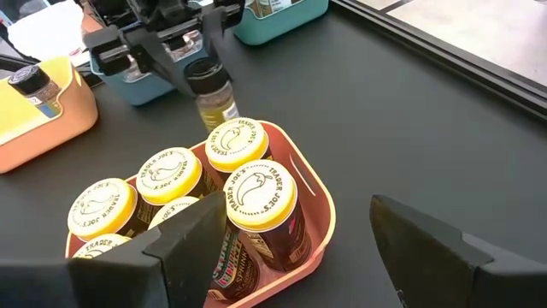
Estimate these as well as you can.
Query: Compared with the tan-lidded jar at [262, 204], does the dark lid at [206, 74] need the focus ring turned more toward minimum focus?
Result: no
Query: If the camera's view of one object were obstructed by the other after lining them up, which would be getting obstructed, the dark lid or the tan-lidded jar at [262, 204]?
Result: the dark lid
